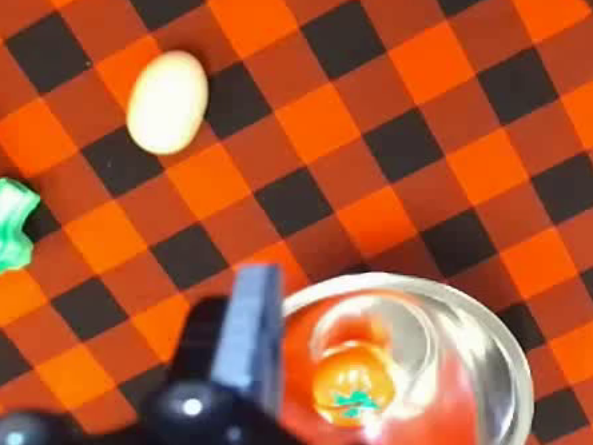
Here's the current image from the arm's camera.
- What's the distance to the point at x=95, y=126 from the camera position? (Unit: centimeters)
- 61.7 centimeters
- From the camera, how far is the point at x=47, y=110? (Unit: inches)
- 24.2 inches
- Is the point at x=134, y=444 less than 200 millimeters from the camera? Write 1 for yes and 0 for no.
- 1
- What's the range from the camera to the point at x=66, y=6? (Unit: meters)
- 0.586 meters
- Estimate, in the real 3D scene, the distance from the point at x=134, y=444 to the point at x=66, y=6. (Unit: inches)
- 19.9 inches
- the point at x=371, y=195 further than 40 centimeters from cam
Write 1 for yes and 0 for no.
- 1
